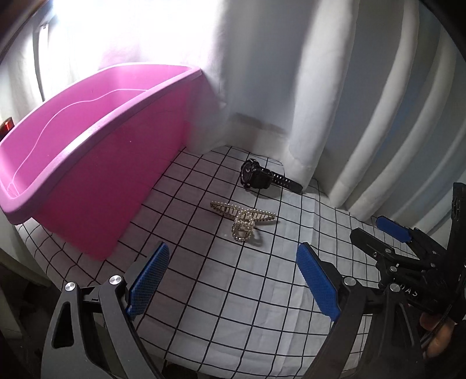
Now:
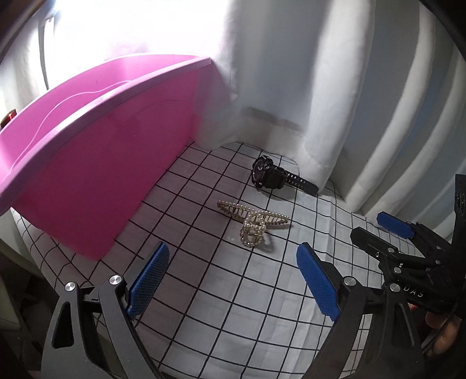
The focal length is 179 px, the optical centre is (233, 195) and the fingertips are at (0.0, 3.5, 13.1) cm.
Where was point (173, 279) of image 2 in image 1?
[174, 273]
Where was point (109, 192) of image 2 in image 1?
[114, 197]
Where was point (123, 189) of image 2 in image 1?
[126, 193]
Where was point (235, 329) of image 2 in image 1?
[232, 315]
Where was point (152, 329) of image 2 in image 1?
[157, 320]
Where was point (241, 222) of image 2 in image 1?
[232, 220]
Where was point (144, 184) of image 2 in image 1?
[142, 188]
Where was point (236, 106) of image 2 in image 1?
[225, 113]
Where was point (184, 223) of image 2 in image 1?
[181, 222]
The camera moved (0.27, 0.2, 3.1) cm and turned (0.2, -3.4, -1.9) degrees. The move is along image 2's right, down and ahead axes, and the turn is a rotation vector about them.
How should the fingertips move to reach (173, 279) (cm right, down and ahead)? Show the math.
Match in image 1: (174, 273)
Lens distortion: significant, but it mostly cancels in the depth
Corrected for the turn = (174, 273) rotated by (-0.2, 3.4, 1.9) degrees = (183, 271)
Shift in x = 183 − 173 = 10 px
Pixels from centre = 183 − 233 = -50 px
Depth = (focal length × move right − pixels from centre × move ahead) / shift = (179 × 0.27 − (-50) × 3.1) / 10 = (48.33 − (-155)) / 10 = 203.33 / 10 = 20.3 cm
Right of the camera ≈ -7.7 cm
Down from the camera ≈ 10.8 cm
From the fingertips = (right, down, depth) − fingertips = (-7.7, 10.8, 20.3) − (0.0, 3.5, 13.1) = (-7.7, 7.3, 7.2) cm
If I closed now, would that point be between the fingertips? no
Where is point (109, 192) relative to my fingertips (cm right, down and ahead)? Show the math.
Match in image 1: (114, 197)
Lens distortion: too large to triangulate
Depth by eye ≈ 17.0 cm
Right of the camera ≈ -14.3 cm
Down from the camera ≈ -0.4 cm
From the fingertips = (right, down, depth) − fingertips = (-14.3, -0.4, 17.0) − (0.0, 3.5, 13.1) = (-14.3, -3.9, 3.9) cm
If I closed now, would that point be between the fingertips? no
